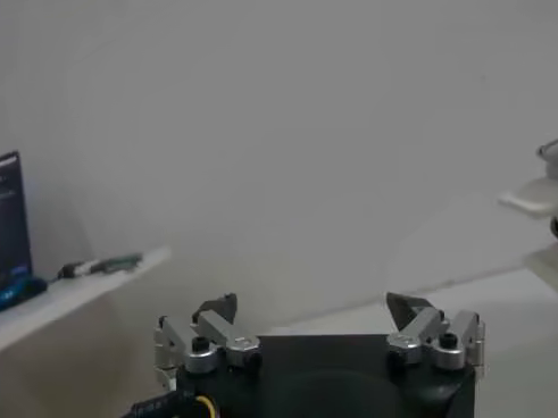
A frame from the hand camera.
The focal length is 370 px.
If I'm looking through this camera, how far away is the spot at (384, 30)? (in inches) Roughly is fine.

about 23 in

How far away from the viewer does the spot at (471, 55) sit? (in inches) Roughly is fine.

about 23 in

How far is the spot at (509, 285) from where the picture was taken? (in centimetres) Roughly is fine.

about 57 cm

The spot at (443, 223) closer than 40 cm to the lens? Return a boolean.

false

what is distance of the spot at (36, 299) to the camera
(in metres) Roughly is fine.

about 0.49 m

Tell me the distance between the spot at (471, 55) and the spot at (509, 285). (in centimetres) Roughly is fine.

about 37 cm

